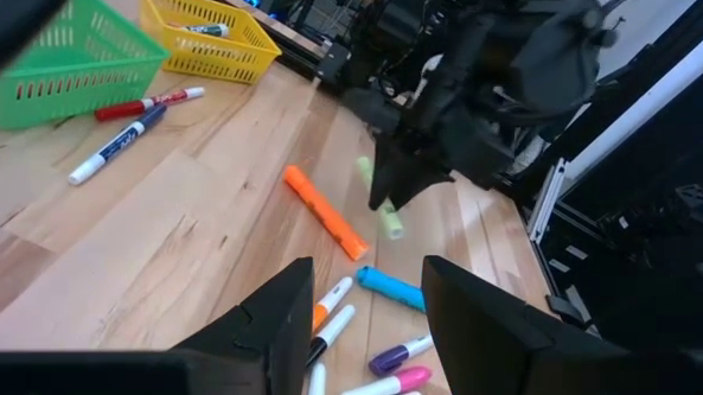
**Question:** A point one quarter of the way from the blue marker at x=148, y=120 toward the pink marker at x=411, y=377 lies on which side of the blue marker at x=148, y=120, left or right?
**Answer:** right

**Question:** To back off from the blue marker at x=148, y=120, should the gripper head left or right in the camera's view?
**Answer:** right

